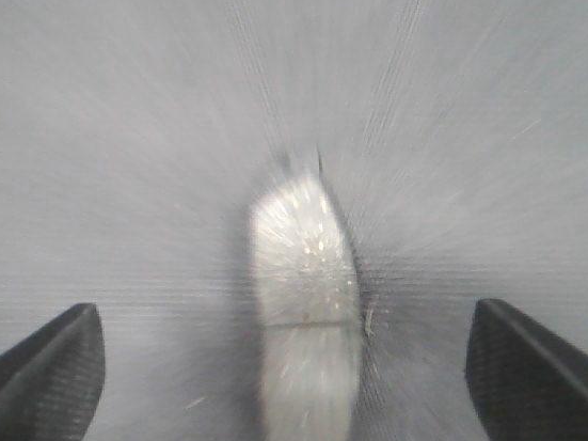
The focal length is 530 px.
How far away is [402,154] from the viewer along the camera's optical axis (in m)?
0.21

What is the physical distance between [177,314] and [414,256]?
0.10m

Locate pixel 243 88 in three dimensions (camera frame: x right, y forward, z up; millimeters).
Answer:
(-20, 212, 54)

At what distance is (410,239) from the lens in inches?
8.13

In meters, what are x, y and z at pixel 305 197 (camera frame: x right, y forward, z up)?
(0.005, 0.211, 0.009)

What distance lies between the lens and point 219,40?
8.42 inches

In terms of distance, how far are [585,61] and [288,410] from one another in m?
0.18

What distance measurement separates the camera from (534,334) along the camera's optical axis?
0.10m

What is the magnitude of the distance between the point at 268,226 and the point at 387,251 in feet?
0.16

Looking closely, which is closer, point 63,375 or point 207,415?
point 63,375

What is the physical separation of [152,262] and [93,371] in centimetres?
10.2

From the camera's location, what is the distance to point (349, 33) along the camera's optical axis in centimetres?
21.1

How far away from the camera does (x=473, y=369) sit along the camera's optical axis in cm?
11.8

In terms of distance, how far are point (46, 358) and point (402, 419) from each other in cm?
15.2

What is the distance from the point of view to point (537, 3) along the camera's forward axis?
20.9 cm

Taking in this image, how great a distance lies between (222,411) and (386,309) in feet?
0.25

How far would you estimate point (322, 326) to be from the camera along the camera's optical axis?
0.20 meters

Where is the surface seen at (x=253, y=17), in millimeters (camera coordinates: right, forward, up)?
(-17, 215, 84)

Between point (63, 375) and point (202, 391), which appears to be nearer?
point (63, 375)

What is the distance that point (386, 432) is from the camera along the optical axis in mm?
206
